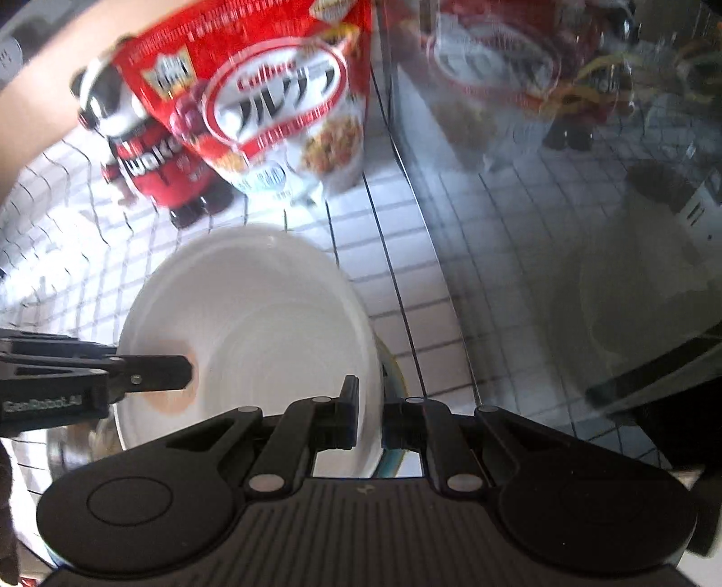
For this image, is the camera closer to the white bowl at pixel column 271, row 334 or not, when compared with the spot at column 129, row 361? Yes or no?
no
Measured from the camera, is the spot at column 206, row 375 farther than the spot at column 179, row 169? Yes or no?
no
Tell me the distance from the camera to the spot at column 192, row 201. [mm]
357 mm
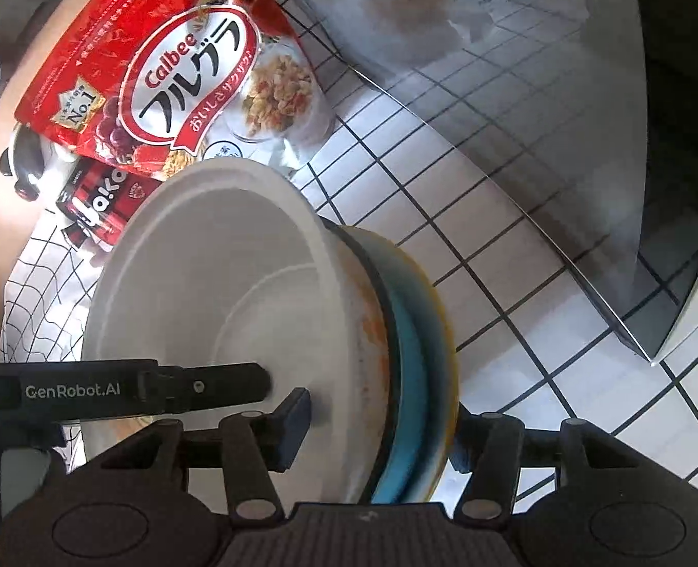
For this image, is the camera closer to the spot at column 143, row 236 or not, when compared with the bag at pixel column 174, row 68? Yes or no?
yes
Measured from the camera, is the case at pixel column 644, row 165 farther than the spot at column 575, row 235? Yes or no?
no
Tell me the distance from the camera to the spot at column 114, row 197. [mm]
300 mm
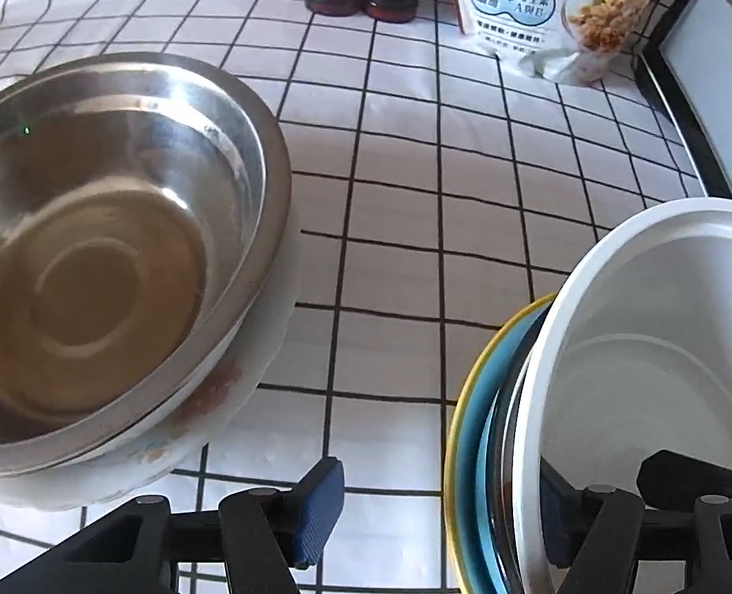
For this image, is the camera closer to the checked desk at pixel column 495, row 233 or not, when compared with the steel bowl at pixel column 60, row 274? Yes or no?
no
Measured from the camera, is the spot at column 21, row 312 farther than the spot at column 409, row 45? Yes or no?
no
Tell me the distance from the camera to the spot at column 407, row 568. [mm]
174 mm
